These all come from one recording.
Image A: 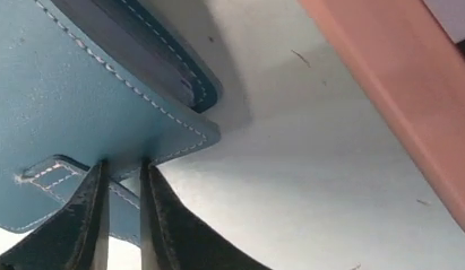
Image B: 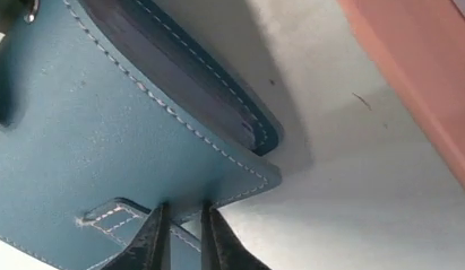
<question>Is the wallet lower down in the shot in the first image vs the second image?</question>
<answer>no</answer>
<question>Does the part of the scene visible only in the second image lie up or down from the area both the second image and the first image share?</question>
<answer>up</answer>
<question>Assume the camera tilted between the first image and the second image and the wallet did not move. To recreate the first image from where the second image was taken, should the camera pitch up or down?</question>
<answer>down</answer>
